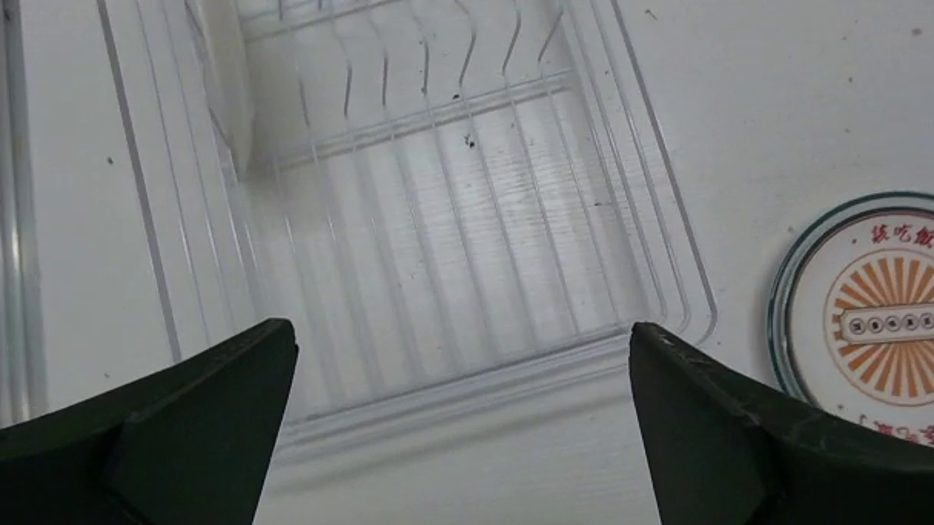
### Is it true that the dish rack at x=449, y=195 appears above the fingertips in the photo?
Yes.

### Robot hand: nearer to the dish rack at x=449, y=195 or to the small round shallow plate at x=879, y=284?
The dish rack.

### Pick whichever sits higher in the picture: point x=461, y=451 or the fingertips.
The fingertips.

